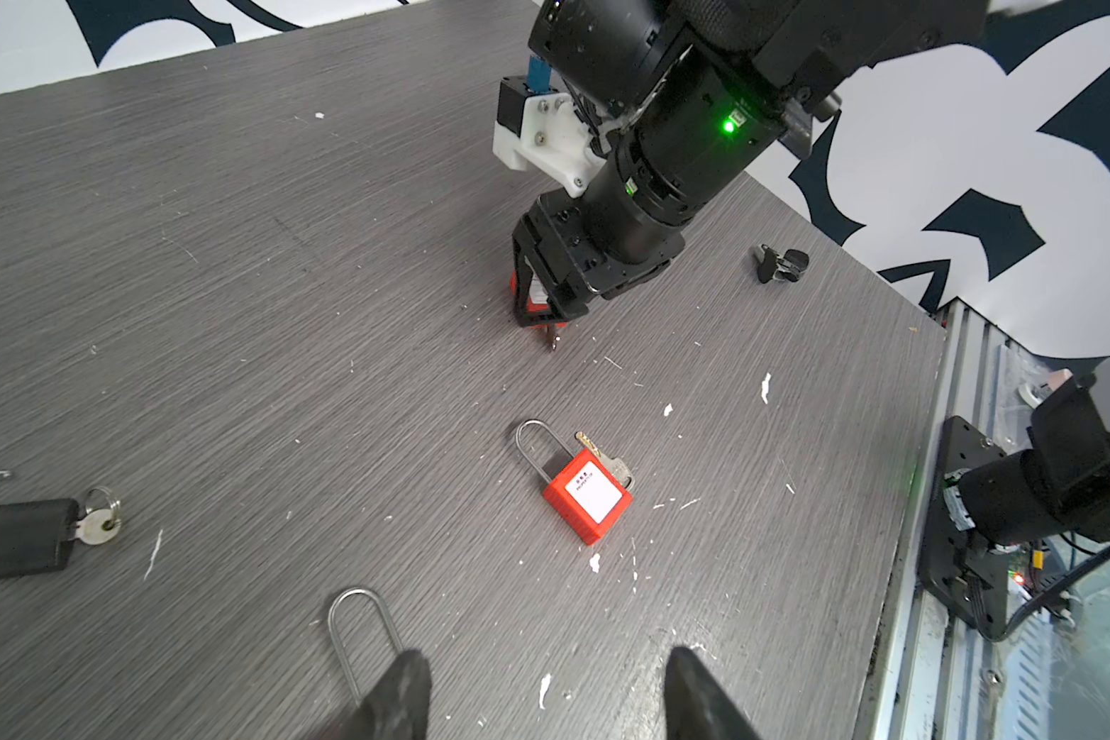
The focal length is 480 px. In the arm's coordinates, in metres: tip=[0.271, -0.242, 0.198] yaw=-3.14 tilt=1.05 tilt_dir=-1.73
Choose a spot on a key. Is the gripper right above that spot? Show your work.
Key: at (553, 341)
Going straight down, the gripper lands at: (442, 713)
Offset right in the picture ~ 0.062 m
Offset up in the picture ~ 0.237 m
Picture right, in the arm's axes = (cos(yaw), sin(yaw)) = (cos(-3.14), sin(-3.14)) = (-1.000, -0.002)
Picture up, in the arm's axes = (-sin(yaw), cos(yaw)) = (0.002, -1.000)
Move = offset right * picture right + offset up * picture up = 0.062 * (-1.000, -0.002) + 0.237 * (0.002, -1.000) = (-0.062, -0.237) m
New position = tip + move = (0.271, -0.242) + (-0.062, -0.237) = (0.209, -0.479) m
Length of the move = sqrt((-0.062)**2 + (-0.237)**2) = 0.245 m
Lined up (within 0.02 m)? 0.245 >= 0.02, so no
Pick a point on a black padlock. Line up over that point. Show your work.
Black padlock: at (19, 534)
Going straight down, the gripper lands at: (442, 713)
Offset right in the picture ~ -0.202 m
Offset up in the picture ~ 0.065 m
Picture right, in the arm's axes = (cos(yaw), sin(yaw)) = (cos(-3.14), sin(-3.14)) = (-1.000, -0.002)
Picture up, in the arm's axes = (-sin(yaw), cos(yaw)) = (0.002, -1.000)
Move = offset right * picture right + offset up * picture up = -0.202 * (-1.000, -0.002) + 0.065 * (0.002, -1.000) = (0.202, -0.065) m
New position = tip + move = (0.271, -0.242) + (0.202, -0.065) = (0.473, -0.307) m
Length of the move = sqrt(0.202**2 + (-0.065)**2) = 0.212 m
Already lined up (within 0.02 m)? 0.212 >= 0.02, so no
